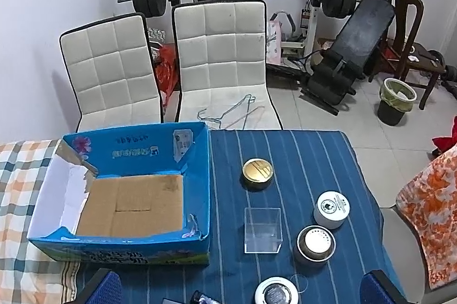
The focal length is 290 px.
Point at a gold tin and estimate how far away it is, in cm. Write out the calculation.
Pixel: (257, 174)
Opposite edges: (242, 174), (273, 174)
Size in pixels = 273 - 242 = 31 px
True size ≈ 7.1 cm
Distance = focal length · true size / size in pixels = 290 · 7.1 / 31 = 66.4 cm
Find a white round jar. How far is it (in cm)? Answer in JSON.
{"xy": [331, 208], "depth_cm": 58.3}
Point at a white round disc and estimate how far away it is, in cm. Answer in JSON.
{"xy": [276, 297], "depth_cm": 49.7}
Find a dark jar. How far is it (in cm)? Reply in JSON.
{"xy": [316, 244], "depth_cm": 52.6}
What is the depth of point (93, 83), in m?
1.10
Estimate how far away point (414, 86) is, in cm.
192.5
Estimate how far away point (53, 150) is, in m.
0.66
